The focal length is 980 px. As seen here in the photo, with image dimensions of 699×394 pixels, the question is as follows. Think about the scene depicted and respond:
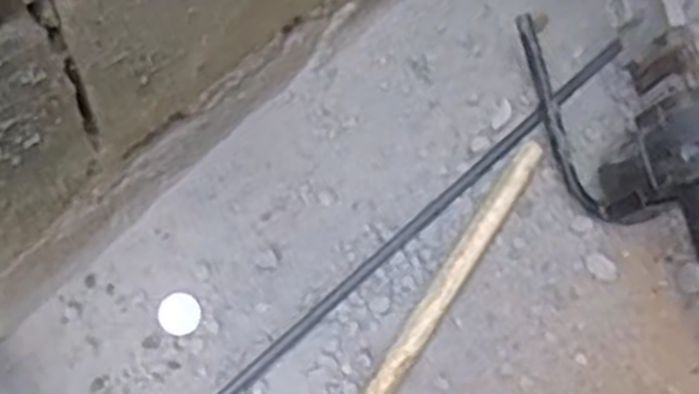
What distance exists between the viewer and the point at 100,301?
72.5 cm

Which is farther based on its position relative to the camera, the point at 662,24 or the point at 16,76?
the point at 662,24

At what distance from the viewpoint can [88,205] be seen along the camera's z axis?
663mm

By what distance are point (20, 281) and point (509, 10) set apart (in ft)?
1.478

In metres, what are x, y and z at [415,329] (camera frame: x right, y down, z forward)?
(0.047, 0.095, 0.701)

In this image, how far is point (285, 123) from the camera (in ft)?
2.524

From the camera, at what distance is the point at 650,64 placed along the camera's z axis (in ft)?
2.281

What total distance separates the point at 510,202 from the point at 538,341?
0.349 ft

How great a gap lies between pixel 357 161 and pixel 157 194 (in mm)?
157

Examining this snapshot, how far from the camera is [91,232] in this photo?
2.271 feet

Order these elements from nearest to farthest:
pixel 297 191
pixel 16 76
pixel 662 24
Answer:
pixel 16 76, pixel 662 24, pixel 297 191

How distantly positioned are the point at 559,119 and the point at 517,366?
19.8 centimetres

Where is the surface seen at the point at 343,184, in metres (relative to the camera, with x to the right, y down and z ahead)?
(-0.005, -0.009, 0.760)

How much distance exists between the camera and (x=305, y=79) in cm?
77.4

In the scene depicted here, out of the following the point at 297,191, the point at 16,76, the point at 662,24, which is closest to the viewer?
the point at 16,76

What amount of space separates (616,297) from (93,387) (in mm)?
399

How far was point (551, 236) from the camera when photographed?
769 mm

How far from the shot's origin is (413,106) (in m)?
0.789

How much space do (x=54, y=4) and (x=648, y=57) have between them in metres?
0.413

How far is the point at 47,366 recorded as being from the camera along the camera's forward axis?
708 millimetres

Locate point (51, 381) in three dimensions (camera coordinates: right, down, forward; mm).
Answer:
(-218, 135, 706)

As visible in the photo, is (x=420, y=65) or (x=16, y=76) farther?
(x=420, y=65)

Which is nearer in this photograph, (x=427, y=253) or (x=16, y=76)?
(x=16, y=76)
